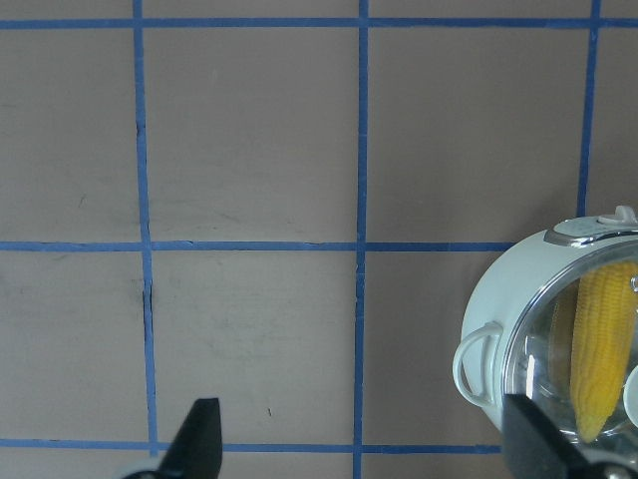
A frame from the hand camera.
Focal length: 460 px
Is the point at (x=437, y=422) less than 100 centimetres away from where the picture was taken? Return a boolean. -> true
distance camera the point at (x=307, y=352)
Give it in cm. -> 52.9 centimetres
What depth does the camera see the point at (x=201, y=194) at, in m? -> 0.510 metres
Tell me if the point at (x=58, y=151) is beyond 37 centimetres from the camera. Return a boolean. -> true
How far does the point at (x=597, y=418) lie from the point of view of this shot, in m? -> 0.446 metres
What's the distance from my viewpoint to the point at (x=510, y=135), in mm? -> 498 millimetres
